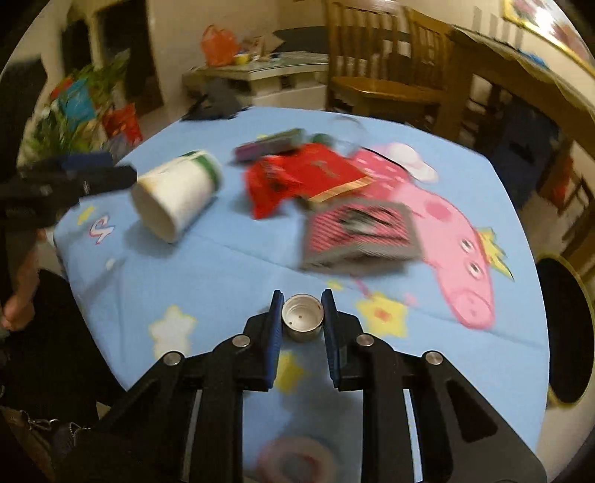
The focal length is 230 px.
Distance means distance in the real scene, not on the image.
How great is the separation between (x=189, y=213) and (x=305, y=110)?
0.295m

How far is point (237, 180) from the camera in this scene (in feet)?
0.715

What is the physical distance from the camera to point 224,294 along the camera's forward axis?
133 millimetres

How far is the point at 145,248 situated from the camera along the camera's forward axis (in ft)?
0.526

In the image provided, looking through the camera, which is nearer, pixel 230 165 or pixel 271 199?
pixel 271 199

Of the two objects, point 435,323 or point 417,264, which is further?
point 417,264

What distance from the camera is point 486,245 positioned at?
0.521ft

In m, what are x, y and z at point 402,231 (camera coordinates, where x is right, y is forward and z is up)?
(0.065, 0.135, 0.005)

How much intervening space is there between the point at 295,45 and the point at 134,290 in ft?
10.872

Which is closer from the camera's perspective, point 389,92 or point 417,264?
point 417,264

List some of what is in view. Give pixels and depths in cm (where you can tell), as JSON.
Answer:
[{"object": "blue tablecloth", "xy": [208, 268], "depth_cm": 14.7}, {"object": "black bin", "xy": [565, 331]}, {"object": "small silver bottle cap", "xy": [302, 317], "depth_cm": 10.7}]

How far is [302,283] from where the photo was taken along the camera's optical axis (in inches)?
5.36

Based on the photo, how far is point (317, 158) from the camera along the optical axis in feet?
0.669

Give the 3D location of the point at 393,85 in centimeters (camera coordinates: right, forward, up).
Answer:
(41.4, 78.2, 68.6)

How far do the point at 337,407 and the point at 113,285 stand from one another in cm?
18.2

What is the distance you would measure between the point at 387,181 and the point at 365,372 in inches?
7.31

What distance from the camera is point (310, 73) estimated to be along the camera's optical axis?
1.215 m

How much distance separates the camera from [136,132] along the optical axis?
1.414 m
